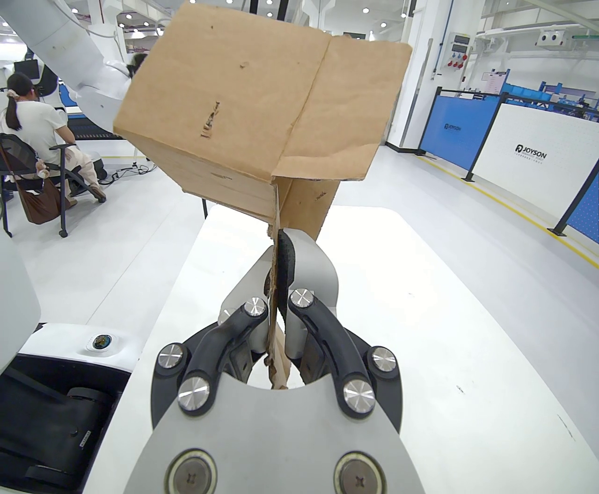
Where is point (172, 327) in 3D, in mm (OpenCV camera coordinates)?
(-172, 128, 346)

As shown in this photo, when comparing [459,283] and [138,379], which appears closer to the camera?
[138,379]

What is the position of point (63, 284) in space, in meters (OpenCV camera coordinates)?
(-1.110, 0.203, 1.109)

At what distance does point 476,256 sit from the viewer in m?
1.671

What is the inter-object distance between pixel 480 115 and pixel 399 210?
208.2 cm

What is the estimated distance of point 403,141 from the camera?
3.863 meters

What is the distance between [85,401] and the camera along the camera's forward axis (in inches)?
22.11

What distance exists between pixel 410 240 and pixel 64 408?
0.964 meters

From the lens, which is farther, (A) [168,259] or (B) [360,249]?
(A) [168,259]

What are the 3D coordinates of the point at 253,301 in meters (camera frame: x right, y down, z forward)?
(-0.013, 0.023, 0.088)

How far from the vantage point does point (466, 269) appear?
1.534m

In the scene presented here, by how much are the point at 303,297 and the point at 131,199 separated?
7.302 feet

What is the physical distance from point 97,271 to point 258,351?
148.4 centimetres

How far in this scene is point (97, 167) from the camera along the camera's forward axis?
2.104 m

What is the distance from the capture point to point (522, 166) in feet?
7.534

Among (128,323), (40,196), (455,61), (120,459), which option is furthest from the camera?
(455,61)

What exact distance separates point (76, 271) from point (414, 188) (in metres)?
3.222

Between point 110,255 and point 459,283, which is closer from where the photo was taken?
point 459,283

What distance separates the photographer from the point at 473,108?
2841mm

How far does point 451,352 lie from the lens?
33.4cm

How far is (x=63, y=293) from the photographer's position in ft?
3.486

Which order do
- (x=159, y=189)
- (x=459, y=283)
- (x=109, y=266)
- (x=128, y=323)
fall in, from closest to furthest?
(x=459, y=283), (x=128, y=323), (x=109, y=266), (x=159, y=189)

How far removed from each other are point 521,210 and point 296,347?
3469 millimetres
